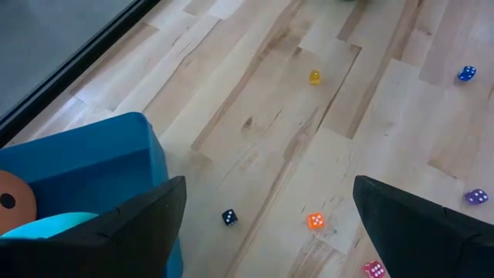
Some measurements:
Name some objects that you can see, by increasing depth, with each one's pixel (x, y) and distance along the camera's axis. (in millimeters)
1. purple die: [475, 196], 264 mm
2. orange die: [315, 221], 270 mm
3. brown round object: [18, 206], 272 mm
4. black die: [229, 217], 274 mm
5. blue plastic bin: [96, 167], 317 mm
6. blue die: [467, 72], 334 mm

